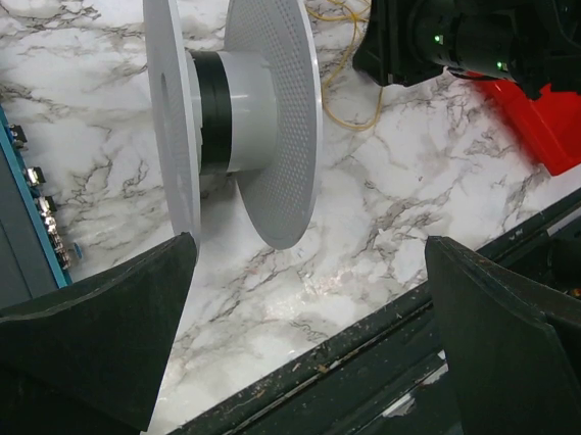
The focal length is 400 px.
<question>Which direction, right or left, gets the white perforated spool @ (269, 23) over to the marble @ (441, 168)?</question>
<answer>right</answer>
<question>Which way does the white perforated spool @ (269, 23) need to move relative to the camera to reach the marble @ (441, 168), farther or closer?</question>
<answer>farther</answer>
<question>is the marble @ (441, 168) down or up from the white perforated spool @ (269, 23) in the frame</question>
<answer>down</answer>
